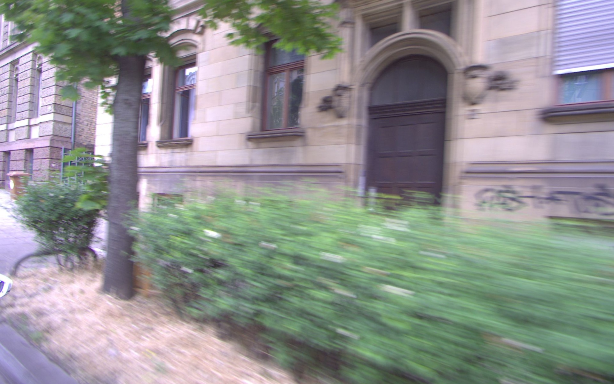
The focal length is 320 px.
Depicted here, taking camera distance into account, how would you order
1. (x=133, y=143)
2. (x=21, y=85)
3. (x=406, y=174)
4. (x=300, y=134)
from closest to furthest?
(x=133, y=143)
(x=406, y=174)
(x=300, y=134)
(x=21, y=85)

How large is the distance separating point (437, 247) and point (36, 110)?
15.0m

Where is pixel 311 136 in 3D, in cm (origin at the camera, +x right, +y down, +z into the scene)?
(6, -107, 544)

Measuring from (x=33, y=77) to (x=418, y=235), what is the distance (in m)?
16.0

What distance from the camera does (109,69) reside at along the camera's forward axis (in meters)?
3.38

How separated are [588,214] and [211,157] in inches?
243

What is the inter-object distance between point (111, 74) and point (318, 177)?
10.3 feet

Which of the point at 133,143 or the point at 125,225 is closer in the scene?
the point at 125,225

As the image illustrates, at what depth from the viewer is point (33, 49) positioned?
2.45 metres

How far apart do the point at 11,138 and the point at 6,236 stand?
10.6 m

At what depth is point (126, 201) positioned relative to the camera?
9.92ft

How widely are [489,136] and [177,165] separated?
20.7 ft

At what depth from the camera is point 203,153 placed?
6899mm

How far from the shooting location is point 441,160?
4690mm

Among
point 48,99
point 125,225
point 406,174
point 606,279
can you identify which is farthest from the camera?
point 48,99

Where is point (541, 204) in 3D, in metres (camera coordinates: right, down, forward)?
(2.73, 0.04, 3.69)

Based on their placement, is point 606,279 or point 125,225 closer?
point 125,225

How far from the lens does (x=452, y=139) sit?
4.38 metres

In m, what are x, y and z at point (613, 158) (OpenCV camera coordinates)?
(3.34, -0.44, 3.45)

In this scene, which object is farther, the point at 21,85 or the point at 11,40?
the point at 21,85

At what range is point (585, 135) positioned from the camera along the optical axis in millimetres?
3590

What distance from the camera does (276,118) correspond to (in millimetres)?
6686

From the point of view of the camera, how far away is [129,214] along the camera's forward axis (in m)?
2.78
